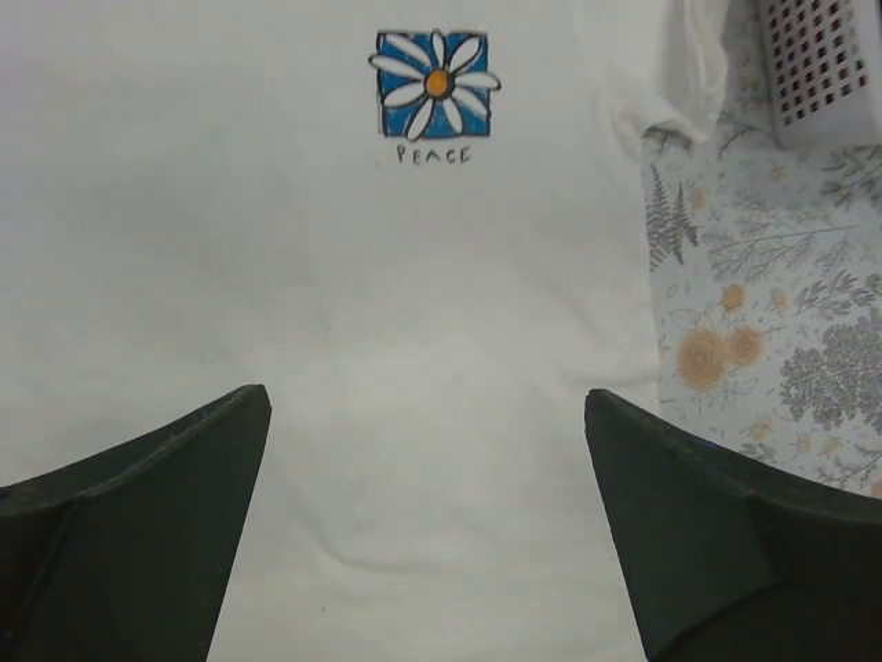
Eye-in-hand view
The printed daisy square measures eight centimetres across.
